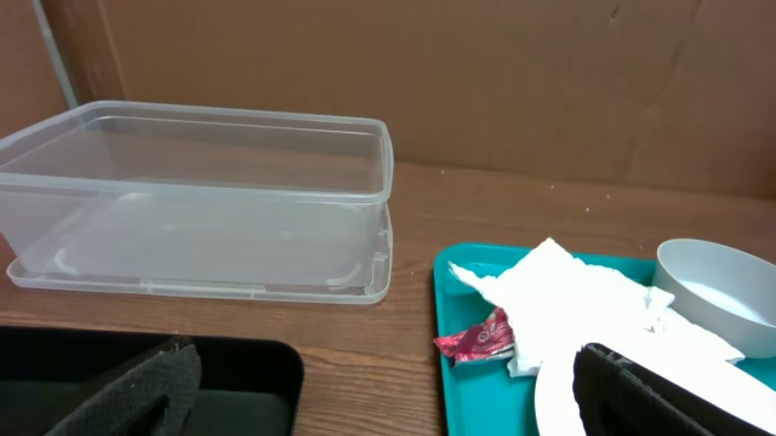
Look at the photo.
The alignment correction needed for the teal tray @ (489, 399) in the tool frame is 7 centimetres right and 16 centimetres down.
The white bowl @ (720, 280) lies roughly 43 centimetres from the fingertips.
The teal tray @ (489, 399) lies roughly 21 centimetres from the fingertips.
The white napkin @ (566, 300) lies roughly 28 centimetres from the fingertips.
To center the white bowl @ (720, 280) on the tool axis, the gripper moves 32 centimetres right and 15 centimetres down.
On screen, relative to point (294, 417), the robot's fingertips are higher.
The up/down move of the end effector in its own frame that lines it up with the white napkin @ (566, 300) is 14 centimetres down.
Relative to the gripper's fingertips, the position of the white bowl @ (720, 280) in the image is higher.
